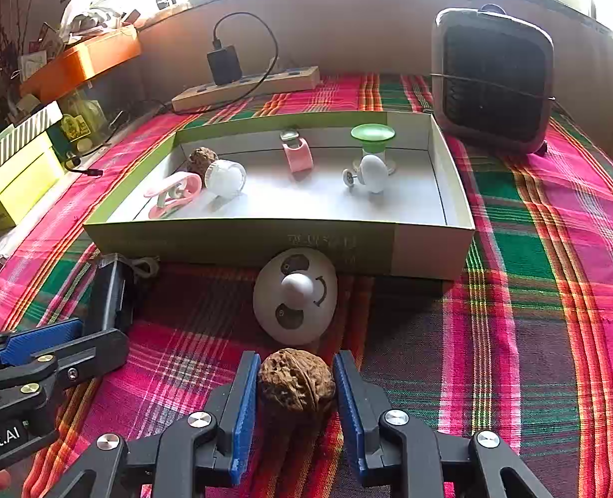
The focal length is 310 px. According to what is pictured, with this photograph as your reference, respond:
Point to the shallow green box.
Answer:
(276, 243)

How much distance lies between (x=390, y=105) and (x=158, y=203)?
29.0 cm

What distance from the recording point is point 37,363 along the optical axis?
7.6cm

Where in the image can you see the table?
(571, 298)

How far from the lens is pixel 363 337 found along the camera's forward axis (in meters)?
0.135

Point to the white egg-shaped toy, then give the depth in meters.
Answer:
(296, 298), 0.129 meters

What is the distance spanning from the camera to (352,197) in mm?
208

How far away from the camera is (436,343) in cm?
12.6

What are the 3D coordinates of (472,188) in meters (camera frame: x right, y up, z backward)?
(0.125, 0.048, -0.205)

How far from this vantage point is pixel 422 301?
0.144 m

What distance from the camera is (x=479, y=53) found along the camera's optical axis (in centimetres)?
19.5

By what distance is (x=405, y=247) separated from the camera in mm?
139

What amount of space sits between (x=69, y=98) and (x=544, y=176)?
2.445 feet

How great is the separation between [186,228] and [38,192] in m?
0.447

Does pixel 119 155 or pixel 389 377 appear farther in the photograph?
pixel 119 155

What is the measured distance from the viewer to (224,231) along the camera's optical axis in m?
0.155

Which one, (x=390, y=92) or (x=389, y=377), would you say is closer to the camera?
(x=389, y=377)

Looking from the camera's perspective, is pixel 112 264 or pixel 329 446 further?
pixel 112 264

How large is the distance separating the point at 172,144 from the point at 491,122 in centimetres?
30.3

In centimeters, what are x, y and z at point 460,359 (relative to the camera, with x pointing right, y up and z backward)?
(7.0, -4.7, -11.9)

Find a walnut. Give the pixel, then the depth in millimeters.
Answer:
[296, 381], 100 millimeters
